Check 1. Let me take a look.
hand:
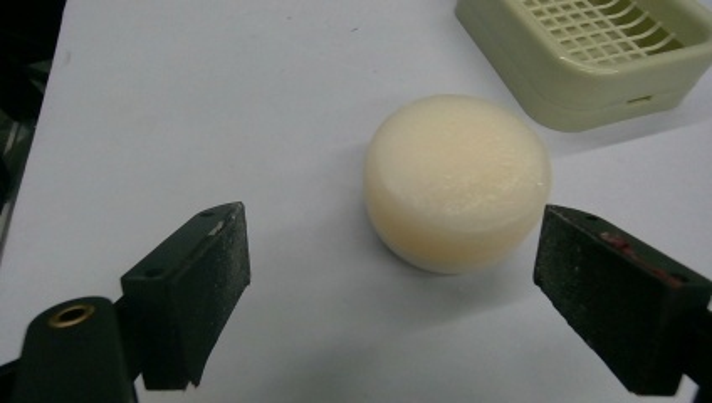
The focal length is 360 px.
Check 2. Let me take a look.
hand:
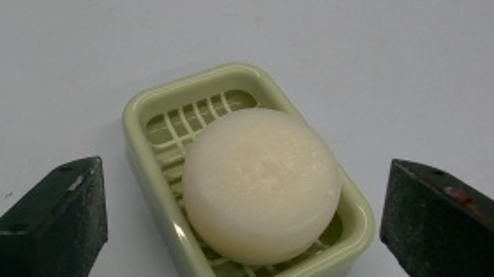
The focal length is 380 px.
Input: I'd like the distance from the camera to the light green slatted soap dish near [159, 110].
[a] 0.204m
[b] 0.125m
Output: [a]
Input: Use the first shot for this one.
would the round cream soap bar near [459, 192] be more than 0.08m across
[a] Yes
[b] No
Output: [b]
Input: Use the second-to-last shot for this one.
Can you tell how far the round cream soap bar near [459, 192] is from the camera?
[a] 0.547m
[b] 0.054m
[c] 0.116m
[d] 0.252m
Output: [c]
